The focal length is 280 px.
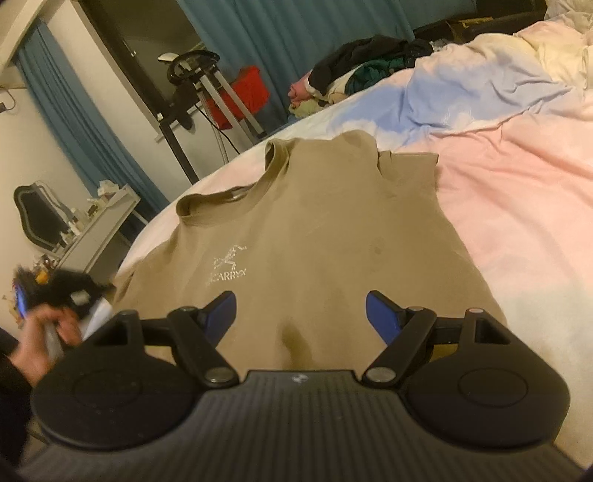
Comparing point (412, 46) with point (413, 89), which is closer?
point (413, 89)

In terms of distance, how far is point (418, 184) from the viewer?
245mm

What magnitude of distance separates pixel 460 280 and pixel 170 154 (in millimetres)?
1978

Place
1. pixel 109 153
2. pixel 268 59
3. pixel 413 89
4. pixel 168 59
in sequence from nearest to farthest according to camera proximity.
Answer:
pixel 413 89 < pixel 168 59 < pixel 268 59 < pixel 109 153

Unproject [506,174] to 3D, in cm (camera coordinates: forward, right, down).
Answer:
(21.5, 20.5, -5.6)

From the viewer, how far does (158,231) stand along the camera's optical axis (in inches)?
22.94

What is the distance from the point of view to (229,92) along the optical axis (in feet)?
3.740

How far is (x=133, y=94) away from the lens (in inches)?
58.02

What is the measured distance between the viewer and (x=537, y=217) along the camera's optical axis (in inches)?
6.49

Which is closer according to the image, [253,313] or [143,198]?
[253,313]

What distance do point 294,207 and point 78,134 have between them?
6.781 feet

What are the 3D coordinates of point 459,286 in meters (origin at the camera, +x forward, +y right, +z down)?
(0.160, 0.105, 0.037)

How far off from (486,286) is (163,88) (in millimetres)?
2053

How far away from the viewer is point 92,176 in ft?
5.279

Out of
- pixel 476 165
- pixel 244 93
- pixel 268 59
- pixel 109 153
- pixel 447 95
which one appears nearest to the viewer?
pixel 476 165

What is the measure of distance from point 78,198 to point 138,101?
2.739ft

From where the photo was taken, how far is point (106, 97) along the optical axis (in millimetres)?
1421

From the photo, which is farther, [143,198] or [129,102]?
[143,198]

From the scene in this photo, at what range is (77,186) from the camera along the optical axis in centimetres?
155.0

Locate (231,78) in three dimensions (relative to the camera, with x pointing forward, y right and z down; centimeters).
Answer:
(133.1, -38.7, -84.7)

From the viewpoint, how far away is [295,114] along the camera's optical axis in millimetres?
1378

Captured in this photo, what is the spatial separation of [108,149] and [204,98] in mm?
1062

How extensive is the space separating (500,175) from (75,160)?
2.347 metres
